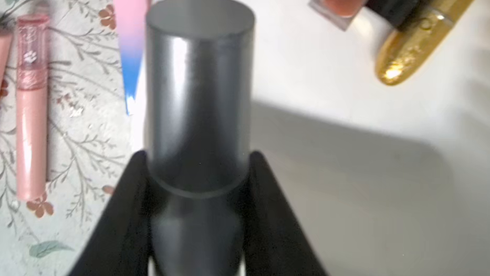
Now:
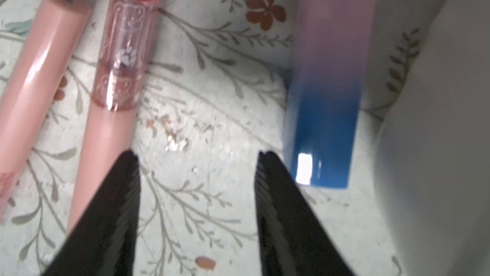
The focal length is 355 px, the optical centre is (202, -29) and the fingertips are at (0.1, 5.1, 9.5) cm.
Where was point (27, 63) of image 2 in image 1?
out of view
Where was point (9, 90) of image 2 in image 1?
out of view
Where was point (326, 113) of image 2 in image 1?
[129, 69]
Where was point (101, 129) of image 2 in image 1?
[24, 105]
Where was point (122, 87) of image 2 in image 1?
[30, 76]
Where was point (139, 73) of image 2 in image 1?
[42, 68]
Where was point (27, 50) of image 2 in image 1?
out of view
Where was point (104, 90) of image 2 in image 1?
[22, 80]
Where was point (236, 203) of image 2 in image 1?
[119, 144]
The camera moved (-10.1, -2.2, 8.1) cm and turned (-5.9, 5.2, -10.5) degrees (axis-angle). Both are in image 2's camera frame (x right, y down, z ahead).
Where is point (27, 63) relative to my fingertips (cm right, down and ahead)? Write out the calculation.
Same point in image 1: out of view, so can't triangulate
Depth ≈ 12.3 cm
Right of the camera ≈ -6.1 cm
Down from the camera ≈ 3.0 cm
From the fingertips = (right, down, depth) - fingertips = (-6.1, 3.0, 12.3) - (0.1, 5.1, 9.5) = (-6.2, -2.1, 2.8) cm
Would the fingertips close on that exact spot? no
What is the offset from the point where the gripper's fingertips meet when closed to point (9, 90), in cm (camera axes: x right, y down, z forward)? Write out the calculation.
Same point in image 1: out of view, so can't triangulate
Depth ≈ 12.7 cm
Right of the camera ≈ -6.9 cm
Down from the camera ≈ 4.0 cm
From the fingertips = (right, down, depth) - fingertips = (-6.9, 4.0, 12.7) - (0.1, 5.1, 9.5) = (-7.0, -1.1, 3.2) cm
Would the fingertips close on that exact spot? no
